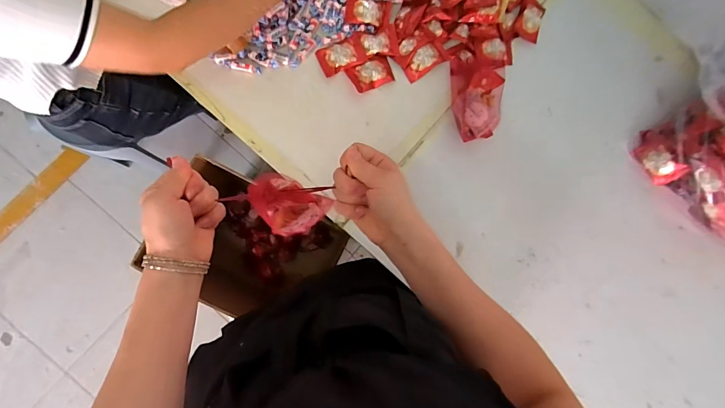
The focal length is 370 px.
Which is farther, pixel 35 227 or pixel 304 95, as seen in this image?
pixel 35 227

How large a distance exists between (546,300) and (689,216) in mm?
287

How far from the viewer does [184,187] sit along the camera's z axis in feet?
1.16

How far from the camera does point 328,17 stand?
25.03 inches

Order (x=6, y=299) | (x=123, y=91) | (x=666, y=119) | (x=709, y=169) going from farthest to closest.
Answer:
1. (x=6, y=299)
2. (x=123, y=91)
3. (x=666, y=119)
4. (x=709, y=169)

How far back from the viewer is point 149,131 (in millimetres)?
836

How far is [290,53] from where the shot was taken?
0.63 metres

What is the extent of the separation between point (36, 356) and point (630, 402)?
175.5cm

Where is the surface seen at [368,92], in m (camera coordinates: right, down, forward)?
(0.011, -0.191, 0.633)

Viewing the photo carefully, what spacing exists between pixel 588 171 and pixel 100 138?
100.3cm

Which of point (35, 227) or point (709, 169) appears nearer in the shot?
point (709, 169)

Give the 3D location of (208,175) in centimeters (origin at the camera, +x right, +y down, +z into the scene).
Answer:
(-39.7, -7.3, 95.2)

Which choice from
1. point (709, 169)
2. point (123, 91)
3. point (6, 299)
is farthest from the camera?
point (6, 299)

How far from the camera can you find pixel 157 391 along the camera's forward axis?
0.31 meters

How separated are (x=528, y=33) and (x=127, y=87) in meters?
0.79

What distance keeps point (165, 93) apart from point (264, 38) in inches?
12.53

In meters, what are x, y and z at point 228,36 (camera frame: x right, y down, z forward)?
(-0.196, -0.244, 0.538)

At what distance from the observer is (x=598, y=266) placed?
25.17 inches

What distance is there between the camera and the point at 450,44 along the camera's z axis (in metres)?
0.66

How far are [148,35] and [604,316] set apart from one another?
2.759 feet

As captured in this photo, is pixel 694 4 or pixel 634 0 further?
pixel 634 0

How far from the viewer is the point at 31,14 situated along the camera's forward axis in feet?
1.34

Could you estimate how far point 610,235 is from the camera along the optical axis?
0.64 m
